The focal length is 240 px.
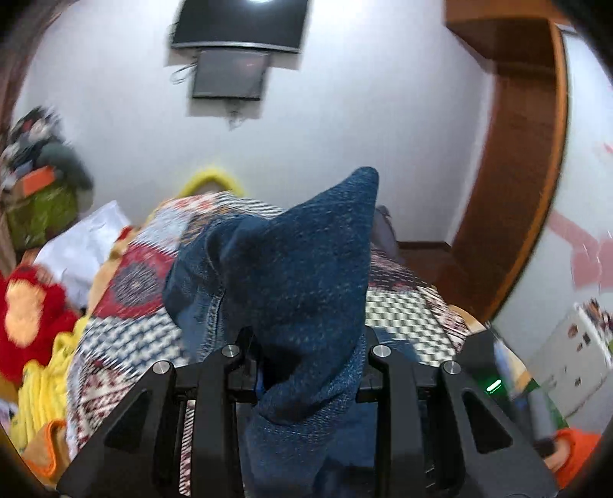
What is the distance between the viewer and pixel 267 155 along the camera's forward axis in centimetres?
130.8

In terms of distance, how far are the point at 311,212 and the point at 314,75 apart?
4.706 feet

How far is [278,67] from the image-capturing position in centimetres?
104.0

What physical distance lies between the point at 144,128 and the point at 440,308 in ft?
5.182

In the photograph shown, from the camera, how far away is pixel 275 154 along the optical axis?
4.324 ft

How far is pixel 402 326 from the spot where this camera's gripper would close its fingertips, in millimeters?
346

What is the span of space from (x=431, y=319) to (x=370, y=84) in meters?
1.424

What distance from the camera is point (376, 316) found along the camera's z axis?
413mm

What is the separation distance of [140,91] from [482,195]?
268.9 cm

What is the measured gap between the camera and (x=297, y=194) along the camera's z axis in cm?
149.2

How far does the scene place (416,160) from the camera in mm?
1578

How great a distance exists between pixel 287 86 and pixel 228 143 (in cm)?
47.7

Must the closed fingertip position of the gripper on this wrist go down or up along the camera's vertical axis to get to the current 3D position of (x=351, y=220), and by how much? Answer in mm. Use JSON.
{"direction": "up", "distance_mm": 43}

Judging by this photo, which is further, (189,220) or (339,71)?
(339,71)

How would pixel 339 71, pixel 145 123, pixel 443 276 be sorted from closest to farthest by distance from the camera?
pixel 145 123 → pixel 339 71 → pixel 443 276

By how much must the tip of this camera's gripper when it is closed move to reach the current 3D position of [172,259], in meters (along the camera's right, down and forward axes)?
(-0.299, -0.007, 0.331)

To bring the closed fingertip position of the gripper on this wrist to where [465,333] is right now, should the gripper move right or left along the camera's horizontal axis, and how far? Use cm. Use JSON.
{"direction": "right", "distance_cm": 32.2}

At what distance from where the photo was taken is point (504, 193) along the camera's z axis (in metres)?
1.418

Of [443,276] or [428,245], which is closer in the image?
[443,276]

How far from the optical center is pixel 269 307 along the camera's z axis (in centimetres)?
7.3

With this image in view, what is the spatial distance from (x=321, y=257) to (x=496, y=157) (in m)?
2.286

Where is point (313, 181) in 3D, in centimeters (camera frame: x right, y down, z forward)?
(4.2, -41.5, 147.2)

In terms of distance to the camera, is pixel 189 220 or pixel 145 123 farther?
pixel 145 123

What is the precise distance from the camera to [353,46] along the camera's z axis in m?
1.041

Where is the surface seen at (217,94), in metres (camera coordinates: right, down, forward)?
(-0.473, -0.797, 0.981)

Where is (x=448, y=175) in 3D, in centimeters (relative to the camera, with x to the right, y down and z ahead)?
(124.1, -62.3, 173.4)

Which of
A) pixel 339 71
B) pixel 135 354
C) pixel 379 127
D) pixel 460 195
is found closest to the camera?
pixel 135 354
